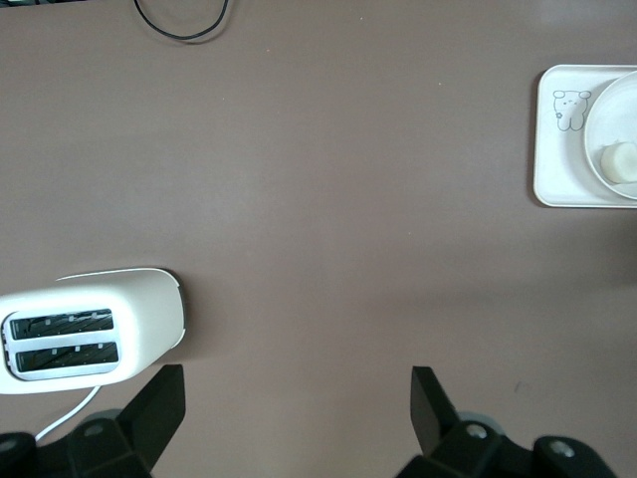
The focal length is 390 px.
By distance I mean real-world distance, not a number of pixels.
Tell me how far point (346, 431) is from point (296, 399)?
10.1cm

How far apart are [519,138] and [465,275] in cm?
23.6

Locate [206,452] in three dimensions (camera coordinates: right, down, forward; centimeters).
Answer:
(-19.4, 35.4, 64.7)

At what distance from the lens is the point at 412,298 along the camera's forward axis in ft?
2.072

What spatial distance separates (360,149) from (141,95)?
36.1cm

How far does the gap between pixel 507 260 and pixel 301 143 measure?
385mm

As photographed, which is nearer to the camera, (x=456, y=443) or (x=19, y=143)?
(x=456, y=443)

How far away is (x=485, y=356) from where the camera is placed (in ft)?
2.089

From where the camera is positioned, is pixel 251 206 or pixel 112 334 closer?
pixel 112 334

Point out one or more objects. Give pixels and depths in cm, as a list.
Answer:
- tray (556, 160): 61.5 cm
- toaster (90, 329): 49.9 cm

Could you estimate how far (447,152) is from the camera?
61.8 centimetres

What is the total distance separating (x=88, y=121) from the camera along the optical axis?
2.018 ft

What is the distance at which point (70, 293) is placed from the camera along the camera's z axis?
1.545ft

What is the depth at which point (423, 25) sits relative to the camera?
60.6 cm

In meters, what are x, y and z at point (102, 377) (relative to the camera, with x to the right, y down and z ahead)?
(-0.276, 0.169, 0.481)

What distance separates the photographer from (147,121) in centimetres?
61.5

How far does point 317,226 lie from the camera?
625 millimetres

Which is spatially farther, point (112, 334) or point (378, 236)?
point (378, 236)
